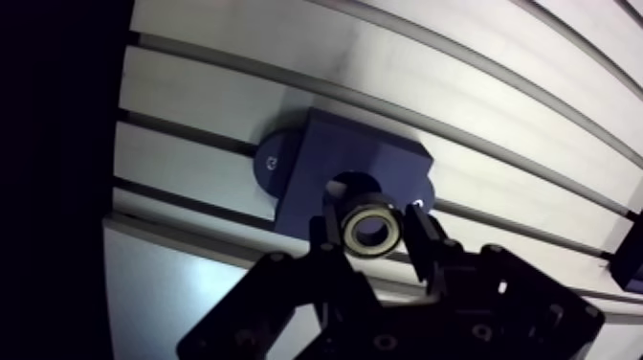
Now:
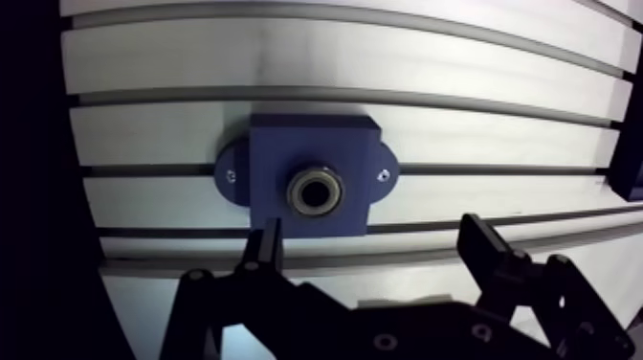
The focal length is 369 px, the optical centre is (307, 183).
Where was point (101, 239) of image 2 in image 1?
[114, 190]
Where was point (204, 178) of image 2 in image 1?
[243, 157]
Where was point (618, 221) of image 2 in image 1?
[608, 308]
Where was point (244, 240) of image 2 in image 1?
[261, 231]
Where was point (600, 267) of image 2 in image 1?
hidden
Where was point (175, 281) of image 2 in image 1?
[178, 252]
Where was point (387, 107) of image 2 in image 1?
[440, 140]
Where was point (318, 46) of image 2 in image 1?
[397, 62]
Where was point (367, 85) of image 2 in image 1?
[431, 114]
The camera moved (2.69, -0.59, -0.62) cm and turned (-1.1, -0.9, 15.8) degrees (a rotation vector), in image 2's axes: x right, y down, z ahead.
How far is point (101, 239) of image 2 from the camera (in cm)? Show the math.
Match in image 1: (114, 190)
Lens distortion: too large to triangulate
Depth ~ 24.4 cm
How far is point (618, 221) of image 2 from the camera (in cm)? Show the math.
Match in image 1: (608, 308)
Lens distortion: too large to triangulate
Depth ~ 32.4 cm
